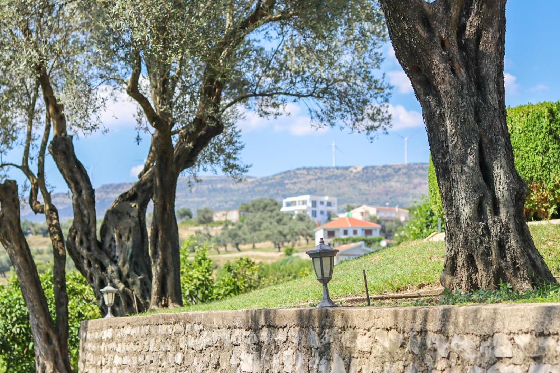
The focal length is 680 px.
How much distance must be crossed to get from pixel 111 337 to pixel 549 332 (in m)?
8.27

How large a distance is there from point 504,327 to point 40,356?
1208 centimetres

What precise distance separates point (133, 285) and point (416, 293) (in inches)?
283

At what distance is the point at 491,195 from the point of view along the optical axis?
6234 millimetres

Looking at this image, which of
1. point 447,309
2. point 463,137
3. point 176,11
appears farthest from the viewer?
point 176,11

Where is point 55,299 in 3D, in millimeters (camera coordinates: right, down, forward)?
(-4875, 2470, 14711)

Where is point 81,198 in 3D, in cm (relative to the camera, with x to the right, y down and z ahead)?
(-416, 26, 1419)

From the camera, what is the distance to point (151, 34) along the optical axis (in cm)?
1122

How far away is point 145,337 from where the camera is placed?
31.0ft

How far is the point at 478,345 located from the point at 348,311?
1452 millimetres

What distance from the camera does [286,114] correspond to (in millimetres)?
15070

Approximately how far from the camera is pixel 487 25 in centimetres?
641

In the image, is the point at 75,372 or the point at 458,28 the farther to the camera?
the point at 75,372

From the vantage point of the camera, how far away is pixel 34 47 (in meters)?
12.6

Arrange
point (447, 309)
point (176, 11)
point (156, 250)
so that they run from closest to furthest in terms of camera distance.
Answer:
point (447, 309), point (176, 11), point (156, 250)

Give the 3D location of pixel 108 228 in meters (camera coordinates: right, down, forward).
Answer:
(-3.59, 0.87, 14.13)

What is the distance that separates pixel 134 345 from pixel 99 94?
5215mm

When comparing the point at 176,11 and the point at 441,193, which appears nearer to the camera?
the point at 441,193

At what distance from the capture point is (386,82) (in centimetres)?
1456

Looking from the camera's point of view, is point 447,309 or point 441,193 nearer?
point 447,309

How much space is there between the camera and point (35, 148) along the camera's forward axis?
16.0m

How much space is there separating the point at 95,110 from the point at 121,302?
3.78 meters

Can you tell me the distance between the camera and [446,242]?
6.56 m
